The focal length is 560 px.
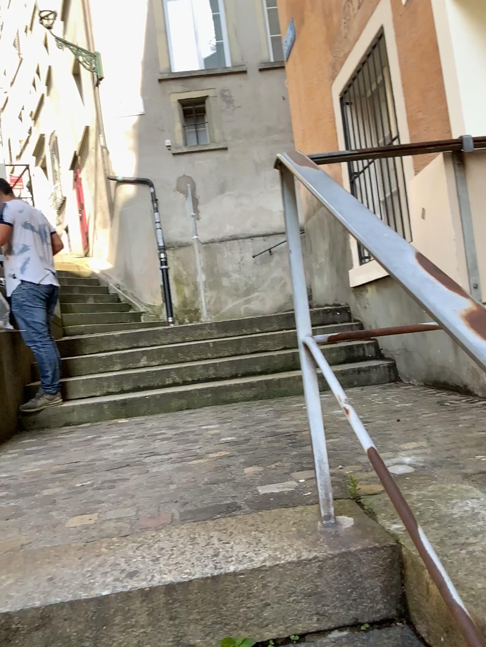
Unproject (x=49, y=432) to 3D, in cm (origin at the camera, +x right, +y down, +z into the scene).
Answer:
(-120, 67, 346)

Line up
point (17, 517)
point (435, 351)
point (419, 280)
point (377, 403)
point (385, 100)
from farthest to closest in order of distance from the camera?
1. point (385, 100)
2. point (435, 351)
3. point (377, 403)
4. point (17, 517)
5. point (419, 280)

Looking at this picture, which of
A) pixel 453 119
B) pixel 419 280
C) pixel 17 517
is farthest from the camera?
pixel 453 119

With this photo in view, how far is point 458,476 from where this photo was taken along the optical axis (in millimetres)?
1587

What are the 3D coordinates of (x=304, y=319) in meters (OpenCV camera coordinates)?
(0.15, -0.01, 1.32)

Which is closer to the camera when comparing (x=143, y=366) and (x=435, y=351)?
(x=435, y=351)

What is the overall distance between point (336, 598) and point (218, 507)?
45cm

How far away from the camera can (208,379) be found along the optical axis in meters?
4.22

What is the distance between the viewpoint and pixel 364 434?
4.70 feet

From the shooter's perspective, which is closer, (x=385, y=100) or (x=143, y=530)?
(x=143, y=530)

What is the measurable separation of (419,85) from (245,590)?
2.88 metres

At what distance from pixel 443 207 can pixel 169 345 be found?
137 inches

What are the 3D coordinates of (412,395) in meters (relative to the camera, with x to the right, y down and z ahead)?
(0.96, 0.41, 3.16)

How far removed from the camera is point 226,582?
3.80 feet

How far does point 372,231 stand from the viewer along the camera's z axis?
2.48 ft

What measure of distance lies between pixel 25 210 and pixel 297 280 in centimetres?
310

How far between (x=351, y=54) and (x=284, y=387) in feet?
8.39

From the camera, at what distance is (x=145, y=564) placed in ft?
4.04

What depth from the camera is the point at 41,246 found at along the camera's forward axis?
3.86 metres

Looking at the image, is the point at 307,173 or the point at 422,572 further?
the point at 307,173

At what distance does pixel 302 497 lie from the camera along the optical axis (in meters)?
1.57

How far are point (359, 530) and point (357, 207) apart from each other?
760 millimetres

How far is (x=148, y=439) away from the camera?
284cm
